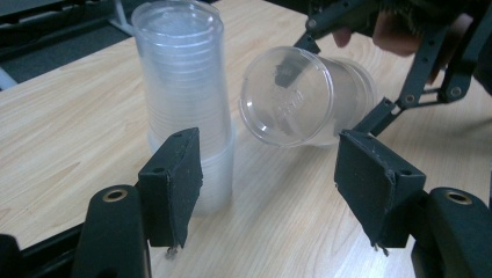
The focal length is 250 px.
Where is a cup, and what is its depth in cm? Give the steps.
Location: (308, 97)
Opposite edges: (296, 145), (317, 56)
Size in pixels = √((317 - 296)² + (145 - 56)²) = 91 px
Actual size ≈ 4.3 cm
Distance from the camera = focal length · actual size / size in pixels = 250 · 4.3 / 91 = 11.8 cm
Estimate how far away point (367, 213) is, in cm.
8.3
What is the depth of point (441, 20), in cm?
14.2
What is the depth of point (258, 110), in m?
0.132
